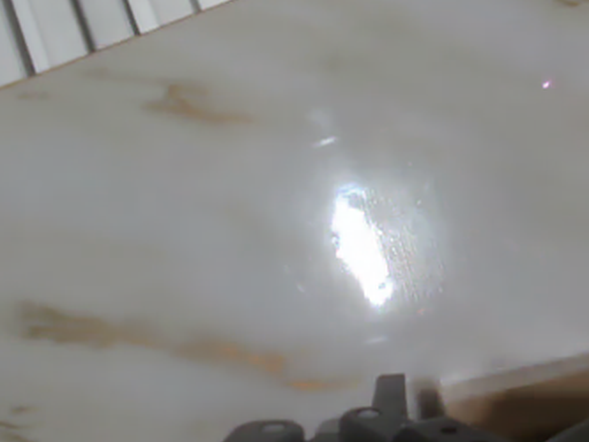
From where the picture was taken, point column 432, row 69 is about 12.3 in away.
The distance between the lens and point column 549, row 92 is 12.0 in.
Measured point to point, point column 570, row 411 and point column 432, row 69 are 5.7 in apart.
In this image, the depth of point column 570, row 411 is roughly 9.0 in.
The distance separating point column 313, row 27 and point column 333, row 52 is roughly 0.5 in.
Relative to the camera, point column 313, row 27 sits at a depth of 12.7 in.
